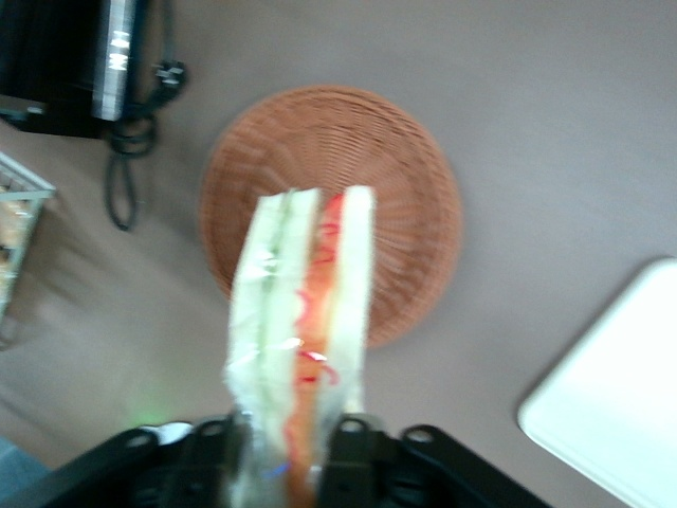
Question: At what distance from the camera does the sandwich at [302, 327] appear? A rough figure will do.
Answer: about 0.14 meters

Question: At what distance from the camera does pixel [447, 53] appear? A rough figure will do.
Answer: about 0.44 meters

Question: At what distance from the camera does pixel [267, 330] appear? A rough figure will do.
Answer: about 0.14 meters

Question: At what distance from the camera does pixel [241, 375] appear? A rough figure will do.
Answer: about 0.13 meters

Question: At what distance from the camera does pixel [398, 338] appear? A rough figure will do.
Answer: about 0.52 meters

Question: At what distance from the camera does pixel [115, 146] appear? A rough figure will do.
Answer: about 0.52 meters

